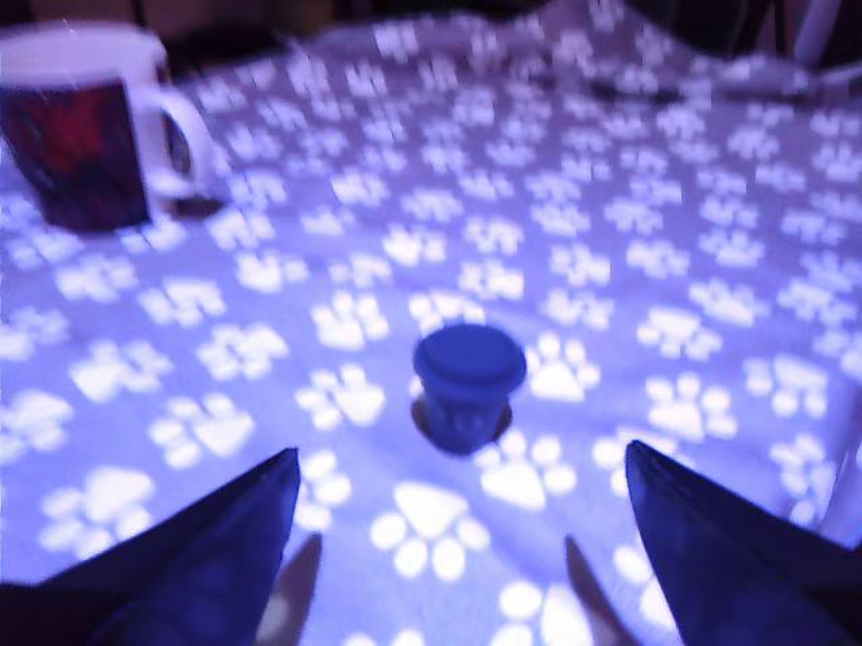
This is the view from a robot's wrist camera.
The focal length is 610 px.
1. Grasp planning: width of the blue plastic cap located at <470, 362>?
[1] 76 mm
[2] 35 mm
[2]
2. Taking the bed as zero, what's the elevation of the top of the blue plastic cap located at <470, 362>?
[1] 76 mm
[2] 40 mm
[2]
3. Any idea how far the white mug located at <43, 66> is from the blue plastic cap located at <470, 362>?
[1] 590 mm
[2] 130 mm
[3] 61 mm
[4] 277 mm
[4]
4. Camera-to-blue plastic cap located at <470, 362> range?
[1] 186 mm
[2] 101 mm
[1]
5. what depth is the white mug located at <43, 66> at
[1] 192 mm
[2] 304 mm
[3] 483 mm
[2]
